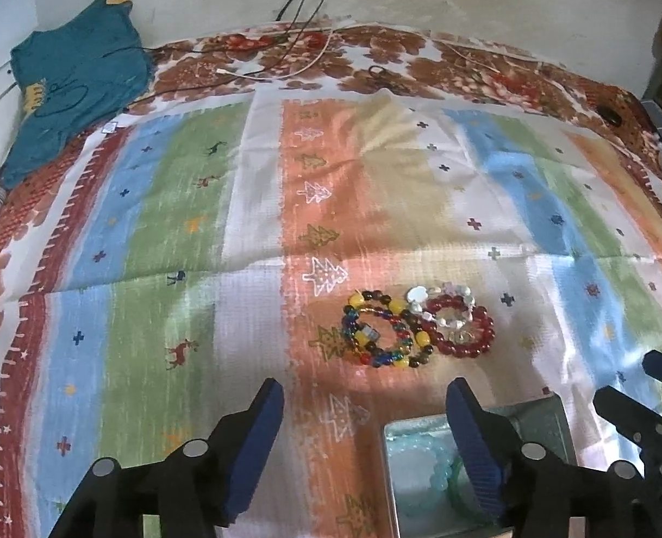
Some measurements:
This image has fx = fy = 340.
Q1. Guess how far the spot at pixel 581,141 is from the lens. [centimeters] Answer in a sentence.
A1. As far as I can tell, the spot at pixel 581,141 is 60.9 centimetres from the camera.

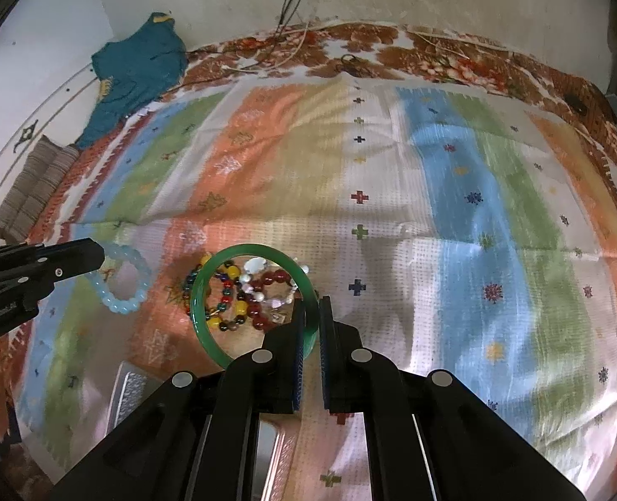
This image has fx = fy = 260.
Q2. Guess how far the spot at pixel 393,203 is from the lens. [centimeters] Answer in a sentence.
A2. As far as I can tell, the spot at pixel 393,203 is 27.7 centimetres from the camera.

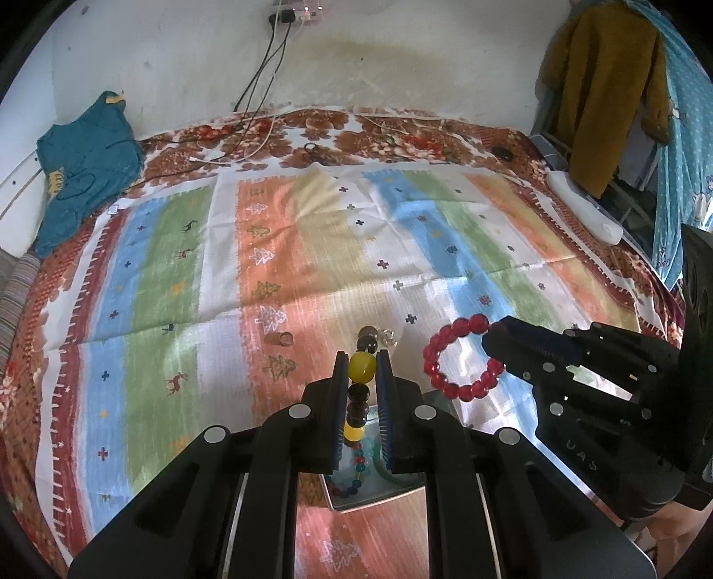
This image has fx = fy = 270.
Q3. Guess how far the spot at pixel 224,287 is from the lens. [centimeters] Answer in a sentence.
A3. As far as I can tell, the spot at pixel 224,287 is 37.8 centimetres from the camera.

